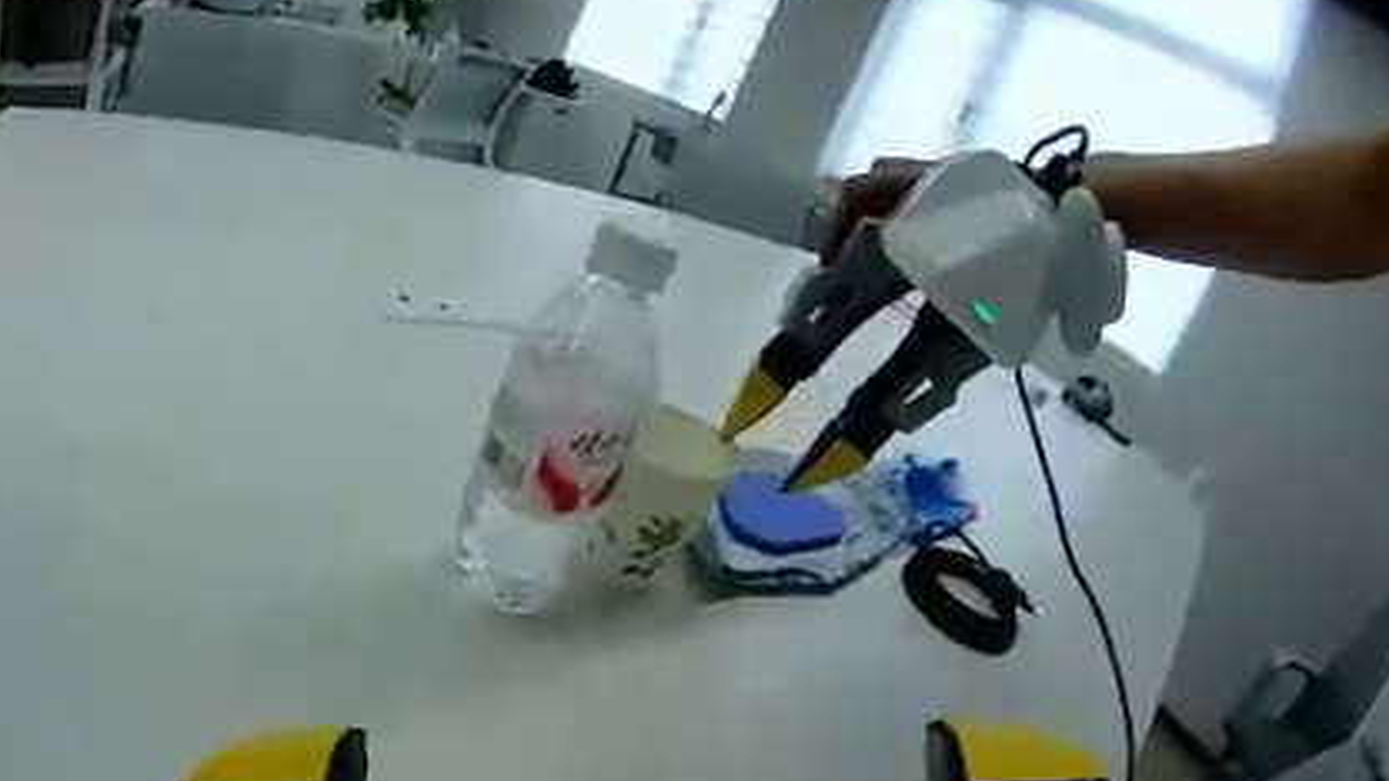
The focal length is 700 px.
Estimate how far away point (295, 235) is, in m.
0.576
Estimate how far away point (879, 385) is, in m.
0.323
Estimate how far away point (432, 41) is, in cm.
290.4
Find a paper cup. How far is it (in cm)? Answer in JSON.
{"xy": [676, 472], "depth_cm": 31.9}
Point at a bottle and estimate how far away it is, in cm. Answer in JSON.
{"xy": [579, 382], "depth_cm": 26.0}
